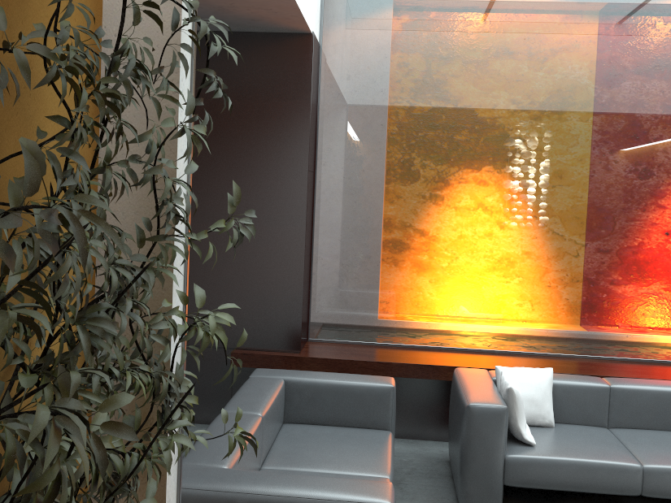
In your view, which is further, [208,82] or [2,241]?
[208,82]

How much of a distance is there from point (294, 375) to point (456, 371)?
1.14 m

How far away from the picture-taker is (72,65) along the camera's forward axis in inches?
64.4

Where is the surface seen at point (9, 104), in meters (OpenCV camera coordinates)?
(-0.78, -0.35, 1.70)

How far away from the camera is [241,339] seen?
227 cm

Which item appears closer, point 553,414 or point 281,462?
point 281,462

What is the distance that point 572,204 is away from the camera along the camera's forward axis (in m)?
5.70

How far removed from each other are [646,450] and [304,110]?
3.21 meters

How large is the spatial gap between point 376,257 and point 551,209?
143cm

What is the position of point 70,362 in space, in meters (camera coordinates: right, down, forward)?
(-0.60, 0.25, 1.63)

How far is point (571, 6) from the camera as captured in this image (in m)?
5.59

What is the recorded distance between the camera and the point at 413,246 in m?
5.83

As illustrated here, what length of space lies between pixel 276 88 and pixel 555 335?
2.93 meters

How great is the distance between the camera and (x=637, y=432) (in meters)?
4.60

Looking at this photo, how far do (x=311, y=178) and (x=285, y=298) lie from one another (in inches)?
37.8

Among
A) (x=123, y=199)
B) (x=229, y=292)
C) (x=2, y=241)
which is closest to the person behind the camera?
(x=2, y=241)

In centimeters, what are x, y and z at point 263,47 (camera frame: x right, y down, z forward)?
(-54, -152, 534)

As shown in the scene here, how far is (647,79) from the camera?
559 cm

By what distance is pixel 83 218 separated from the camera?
1.22 m

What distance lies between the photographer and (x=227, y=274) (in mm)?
5483

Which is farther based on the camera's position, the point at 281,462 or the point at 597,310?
the point at 597,310

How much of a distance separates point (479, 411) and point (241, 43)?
10.3 ft

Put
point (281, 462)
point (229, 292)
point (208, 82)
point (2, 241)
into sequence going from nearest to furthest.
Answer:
point (2, 241), point (208, 82), point (281, 462), point (229, 292)
